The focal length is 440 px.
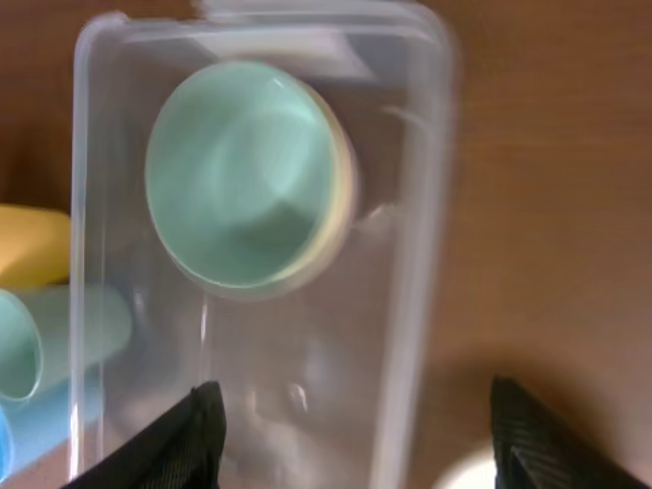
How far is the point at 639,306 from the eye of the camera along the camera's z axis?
8.52 inches

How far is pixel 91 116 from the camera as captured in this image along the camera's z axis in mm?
371

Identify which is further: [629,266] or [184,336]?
[184,336]

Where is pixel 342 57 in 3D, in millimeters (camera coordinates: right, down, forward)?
(10, -109, 256)

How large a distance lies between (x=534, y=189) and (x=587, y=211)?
29mm

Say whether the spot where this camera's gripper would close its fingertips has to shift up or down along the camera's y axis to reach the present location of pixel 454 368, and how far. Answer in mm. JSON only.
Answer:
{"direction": "down", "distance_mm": 40}

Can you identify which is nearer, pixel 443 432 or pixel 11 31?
pixel 443 432

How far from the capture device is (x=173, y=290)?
0.350m

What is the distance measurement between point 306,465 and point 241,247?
162mm

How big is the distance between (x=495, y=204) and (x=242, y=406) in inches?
9.06

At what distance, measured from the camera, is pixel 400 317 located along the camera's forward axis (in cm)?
27.2

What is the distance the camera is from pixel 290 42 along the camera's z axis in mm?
208

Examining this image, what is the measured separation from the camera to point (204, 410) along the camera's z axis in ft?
0.276

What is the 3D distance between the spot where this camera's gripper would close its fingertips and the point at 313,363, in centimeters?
21.3

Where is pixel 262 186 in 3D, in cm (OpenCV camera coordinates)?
(-4.1, -3.8, 28.9)

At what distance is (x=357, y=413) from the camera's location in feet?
0.953

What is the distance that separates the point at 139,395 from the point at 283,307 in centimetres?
16.7

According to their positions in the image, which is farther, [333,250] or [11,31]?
[11,31]

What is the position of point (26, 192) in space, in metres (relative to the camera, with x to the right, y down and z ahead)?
(-0.276, -0.048, 0.416)

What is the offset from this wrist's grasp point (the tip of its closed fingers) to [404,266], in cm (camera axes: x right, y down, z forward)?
(4.4, -2.1, 17.4)

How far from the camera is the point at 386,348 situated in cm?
27.8

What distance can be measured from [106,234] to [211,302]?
0.385 feet

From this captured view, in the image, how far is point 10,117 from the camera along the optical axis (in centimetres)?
41.8

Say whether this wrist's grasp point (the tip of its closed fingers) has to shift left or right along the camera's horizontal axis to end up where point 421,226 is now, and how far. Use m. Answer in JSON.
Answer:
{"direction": "right", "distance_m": 0.053}

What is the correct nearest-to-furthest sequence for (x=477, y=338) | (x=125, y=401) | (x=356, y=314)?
(x=477, y=338)
(x=356, y=314)
(x=125, y=401)

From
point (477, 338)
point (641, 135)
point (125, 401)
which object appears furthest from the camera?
point (125, 401)

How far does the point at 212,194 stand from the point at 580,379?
0.791ft
